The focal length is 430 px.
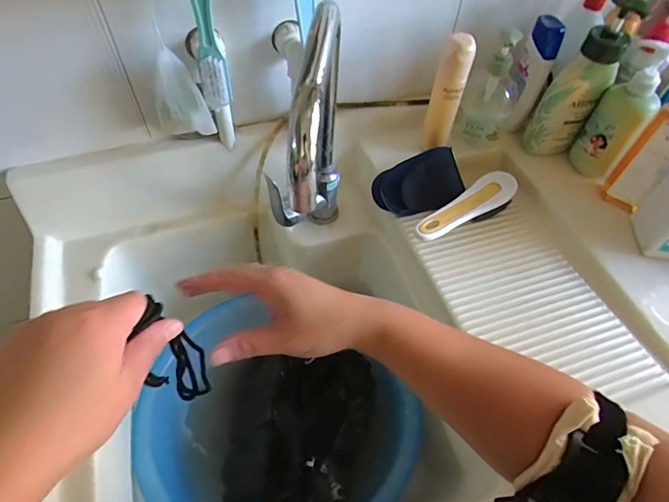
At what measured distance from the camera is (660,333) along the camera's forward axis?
514mm

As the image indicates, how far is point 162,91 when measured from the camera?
0.510 meters

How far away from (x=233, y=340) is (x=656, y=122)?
559 mm

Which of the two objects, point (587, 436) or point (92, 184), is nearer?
point (587, 436)

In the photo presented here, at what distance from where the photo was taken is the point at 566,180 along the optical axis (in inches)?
25.96

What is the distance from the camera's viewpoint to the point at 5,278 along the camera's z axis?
2.897 ft

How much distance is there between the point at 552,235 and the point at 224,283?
49.2 centimetres

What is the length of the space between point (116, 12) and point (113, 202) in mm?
257

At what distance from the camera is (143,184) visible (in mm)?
623

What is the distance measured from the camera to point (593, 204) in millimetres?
638

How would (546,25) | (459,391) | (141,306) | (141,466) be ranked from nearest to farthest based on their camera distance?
(141,306) < (459,391) < (141,466) < (546,25)

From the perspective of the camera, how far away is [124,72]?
524 millimetres

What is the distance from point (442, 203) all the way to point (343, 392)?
11.71 inches

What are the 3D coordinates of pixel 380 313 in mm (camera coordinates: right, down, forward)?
(34, 46, 321)

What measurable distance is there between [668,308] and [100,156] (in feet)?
2.509

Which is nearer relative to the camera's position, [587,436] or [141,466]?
[587,436]

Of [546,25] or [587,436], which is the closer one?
[587,436]

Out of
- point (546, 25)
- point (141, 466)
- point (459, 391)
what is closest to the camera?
point (459, 391)

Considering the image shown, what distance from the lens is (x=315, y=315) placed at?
12.28 inches

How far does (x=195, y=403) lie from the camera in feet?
2.141

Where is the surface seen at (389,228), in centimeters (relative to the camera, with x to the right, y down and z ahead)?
(8.1, -3.3, 63.0)

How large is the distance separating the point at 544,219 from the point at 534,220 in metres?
0.016

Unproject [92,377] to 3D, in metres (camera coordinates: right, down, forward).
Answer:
(-0.126, 0.066, 0.226)
